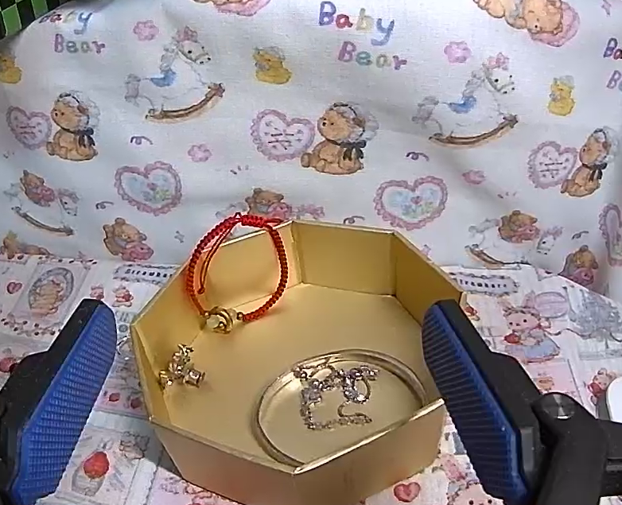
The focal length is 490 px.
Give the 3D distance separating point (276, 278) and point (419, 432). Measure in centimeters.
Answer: Estimated: 11.7 centimeters.
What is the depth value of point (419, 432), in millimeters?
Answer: About 143 millimeters.
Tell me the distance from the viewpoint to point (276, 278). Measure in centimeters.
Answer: Its depth is about 23.9 centimeters.
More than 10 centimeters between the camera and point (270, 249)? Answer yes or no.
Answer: yes
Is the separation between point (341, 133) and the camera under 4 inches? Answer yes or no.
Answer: no
